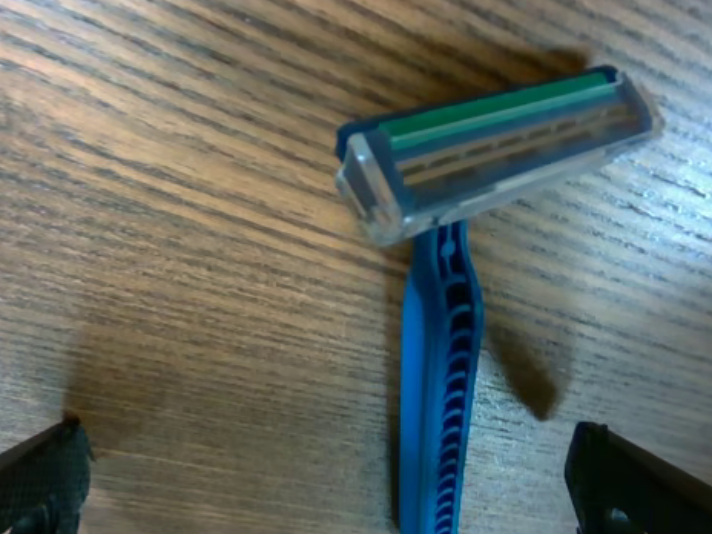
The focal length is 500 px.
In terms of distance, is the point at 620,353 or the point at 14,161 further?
the point at 620,353

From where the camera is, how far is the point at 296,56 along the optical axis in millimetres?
63

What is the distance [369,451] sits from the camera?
10.3 cm

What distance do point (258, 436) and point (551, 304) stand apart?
0.061 metres

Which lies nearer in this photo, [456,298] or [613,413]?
[456,298]

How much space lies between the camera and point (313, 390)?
93 millimetres

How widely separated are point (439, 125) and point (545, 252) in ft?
0.132

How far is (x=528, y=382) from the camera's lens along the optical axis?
0.097 meters

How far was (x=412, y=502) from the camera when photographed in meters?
0.101

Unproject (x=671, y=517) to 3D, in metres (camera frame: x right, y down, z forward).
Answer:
(0.043, 0.034, 0.069)

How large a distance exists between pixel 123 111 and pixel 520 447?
98 mm

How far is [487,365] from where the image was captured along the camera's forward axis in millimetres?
94

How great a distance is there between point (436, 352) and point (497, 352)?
20 mm

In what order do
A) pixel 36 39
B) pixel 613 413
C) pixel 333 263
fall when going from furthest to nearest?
pixel 613 413 > pixel 333 263 > pixel 36 39

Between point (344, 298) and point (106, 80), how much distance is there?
47mm

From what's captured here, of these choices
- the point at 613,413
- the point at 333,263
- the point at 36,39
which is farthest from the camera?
the point at 613,413

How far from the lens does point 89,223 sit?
0.237ft

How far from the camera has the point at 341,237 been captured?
77 millimetres

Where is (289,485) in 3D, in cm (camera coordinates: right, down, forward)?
(-1.5, 4.7, 10.7)

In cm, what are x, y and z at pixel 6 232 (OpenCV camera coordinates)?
(-5.2, -0.5, 7.1)

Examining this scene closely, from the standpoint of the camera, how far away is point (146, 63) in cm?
6.2

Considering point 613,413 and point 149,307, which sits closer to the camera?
point 149,307
